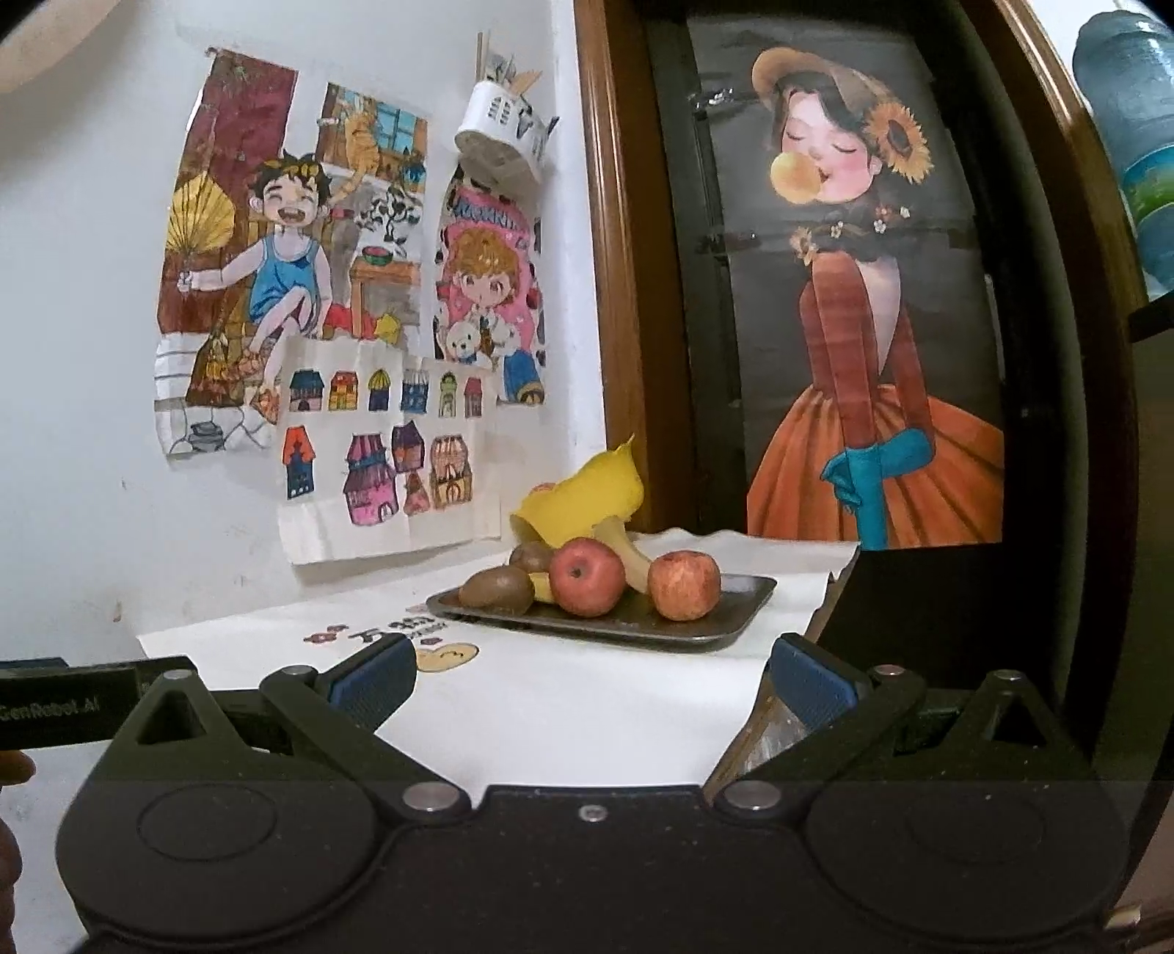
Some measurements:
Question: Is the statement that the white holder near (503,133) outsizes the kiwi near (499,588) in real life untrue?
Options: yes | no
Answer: no

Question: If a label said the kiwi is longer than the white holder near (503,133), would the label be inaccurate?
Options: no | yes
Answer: yes

